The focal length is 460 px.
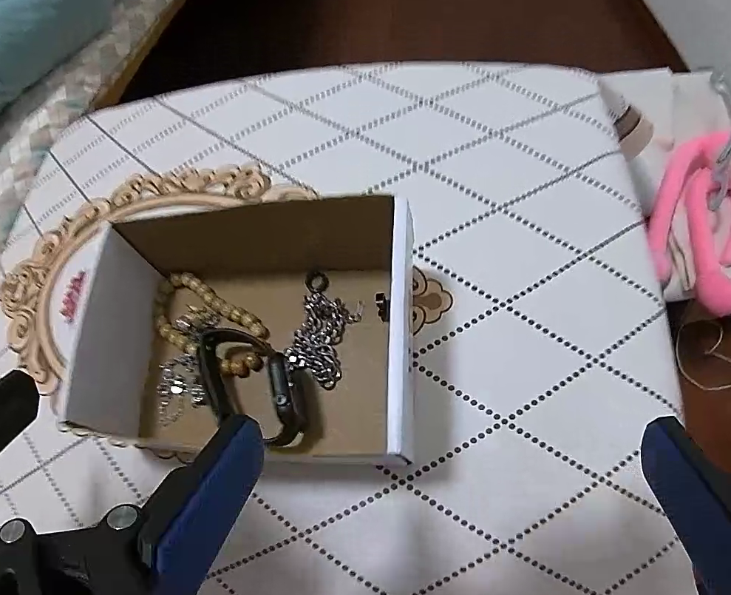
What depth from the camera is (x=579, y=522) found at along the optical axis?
0.657ft

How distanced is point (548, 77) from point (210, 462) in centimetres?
37.6

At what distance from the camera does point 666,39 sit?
0.858 metres

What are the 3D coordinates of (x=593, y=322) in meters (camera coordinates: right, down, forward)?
(0.132, 0.015, 0.243)

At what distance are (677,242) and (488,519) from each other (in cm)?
49.5

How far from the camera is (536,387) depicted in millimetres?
235

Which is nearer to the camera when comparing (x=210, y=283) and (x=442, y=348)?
(x=442, y=348)

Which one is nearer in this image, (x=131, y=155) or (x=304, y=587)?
(x=304, y=587)

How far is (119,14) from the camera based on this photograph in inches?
21.22

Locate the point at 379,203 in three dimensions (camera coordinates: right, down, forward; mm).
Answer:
(6, -46, 221)

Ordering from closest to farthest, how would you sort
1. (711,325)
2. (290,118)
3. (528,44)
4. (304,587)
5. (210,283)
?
(304,587) < (210,283) < (290,118) < (711,325) < (528,44)

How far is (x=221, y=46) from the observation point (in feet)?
3.818

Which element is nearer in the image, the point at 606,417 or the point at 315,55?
the point at 606,417

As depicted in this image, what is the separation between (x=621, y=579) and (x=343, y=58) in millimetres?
1163

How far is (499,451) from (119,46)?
27.60 inches

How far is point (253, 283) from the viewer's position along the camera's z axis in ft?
0.945

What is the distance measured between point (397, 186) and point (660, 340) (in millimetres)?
199

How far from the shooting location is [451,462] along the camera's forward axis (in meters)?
0.227

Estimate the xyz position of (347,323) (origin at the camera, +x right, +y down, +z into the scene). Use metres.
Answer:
(-0.010, 0.015, 0.267)

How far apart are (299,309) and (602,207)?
0.208 m

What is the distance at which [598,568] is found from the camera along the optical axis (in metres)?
0.187

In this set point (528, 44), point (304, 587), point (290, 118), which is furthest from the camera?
point (528, 44)

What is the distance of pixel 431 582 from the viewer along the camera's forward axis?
203mm
